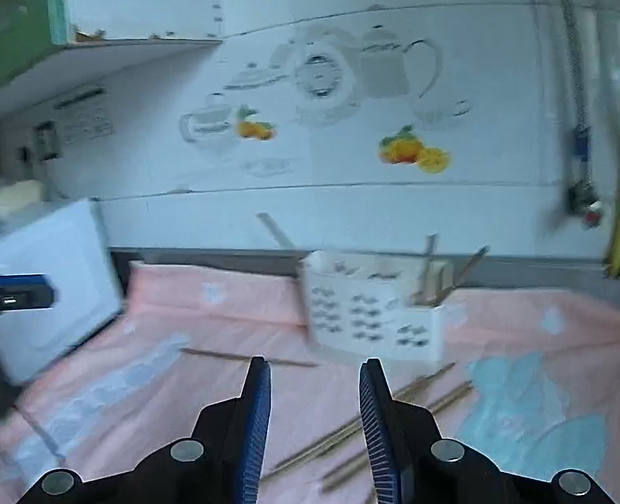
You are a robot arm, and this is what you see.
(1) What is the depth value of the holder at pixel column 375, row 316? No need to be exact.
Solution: Roughly 54 centimetres from the viewpoint.
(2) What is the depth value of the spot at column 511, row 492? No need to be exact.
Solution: Roughly 7 centimetres from the viewpoint.
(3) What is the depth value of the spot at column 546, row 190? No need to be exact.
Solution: Roughly 53 centimetres from the viewpoint.
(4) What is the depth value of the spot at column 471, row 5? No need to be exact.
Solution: Roughly 47 centimetres from the viewpoint.
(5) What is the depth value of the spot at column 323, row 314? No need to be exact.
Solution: Roughly 58 centimetres from the viewpoint.
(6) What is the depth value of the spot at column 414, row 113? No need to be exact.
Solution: Roughly 55 centimetres from the viewpoint.
